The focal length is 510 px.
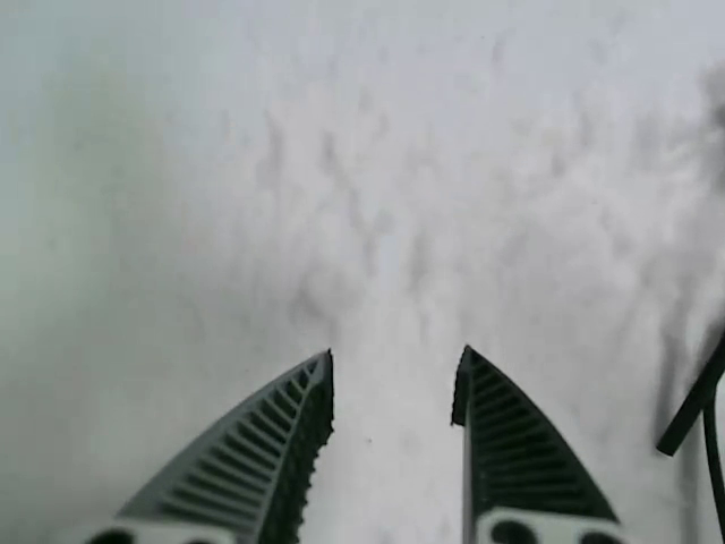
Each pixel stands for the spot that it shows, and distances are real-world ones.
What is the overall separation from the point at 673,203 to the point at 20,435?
222 millimetres

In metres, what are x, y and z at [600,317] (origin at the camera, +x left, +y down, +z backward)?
(-0.077, 0.016, -0.160)

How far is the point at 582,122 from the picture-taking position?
165 millimetres

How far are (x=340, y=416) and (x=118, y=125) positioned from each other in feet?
0.40

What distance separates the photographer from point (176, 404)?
0.17 m

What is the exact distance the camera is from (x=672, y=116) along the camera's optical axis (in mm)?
163

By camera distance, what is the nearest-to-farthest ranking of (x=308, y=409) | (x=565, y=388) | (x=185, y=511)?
(x=185, y=511) < (x=308, y=409) < (x=565, y=388)

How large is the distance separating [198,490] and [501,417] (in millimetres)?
57

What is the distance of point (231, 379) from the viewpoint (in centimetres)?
16.6

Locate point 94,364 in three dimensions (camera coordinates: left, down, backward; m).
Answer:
(0.084, 0.032, -0.170)

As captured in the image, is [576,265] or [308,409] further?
[576,265]

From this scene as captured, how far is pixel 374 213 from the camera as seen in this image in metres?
0.17

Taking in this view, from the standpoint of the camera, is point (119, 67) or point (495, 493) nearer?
point (495, 493)

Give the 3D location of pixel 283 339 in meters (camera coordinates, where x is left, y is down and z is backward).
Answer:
(0.022, 0.024, -0.166)

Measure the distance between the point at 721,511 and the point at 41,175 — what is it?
0.789ft

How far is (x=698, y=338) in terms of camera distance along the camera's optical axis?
0.16 meters

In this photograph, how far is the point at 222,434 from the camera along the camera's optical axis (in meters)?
0.10

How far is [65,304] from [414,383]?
118 millimetres

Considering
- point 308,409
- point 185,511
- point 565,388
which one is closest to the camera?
point 185,511

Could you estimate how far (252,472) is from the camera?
0.09 meters

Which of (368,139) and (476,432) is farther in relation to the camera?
(368,139)

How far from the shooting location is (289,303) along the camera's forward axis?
0.17 metres

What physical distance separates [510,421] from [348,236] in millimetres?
85
